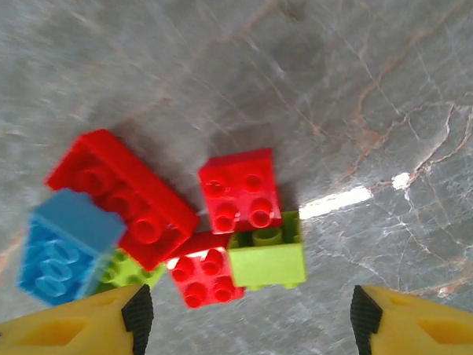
Facing the same way as the lens, would the light-blue lego @ [72, 237] be off to your left or right?
=> left
If the image were flipped vertically, which would be further left, the yellow-green brick @ [266, 257] or the light-blue lego @ [72, 237]?
=> the light-blue lego
